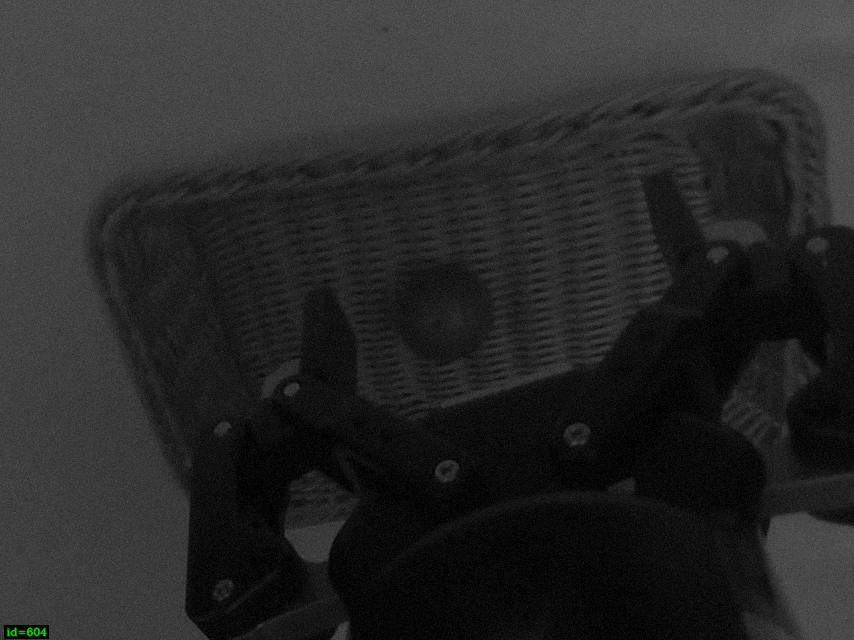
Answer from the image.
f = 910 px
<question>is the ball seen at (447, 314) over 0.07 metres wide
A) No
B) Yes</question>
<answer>A</answer>
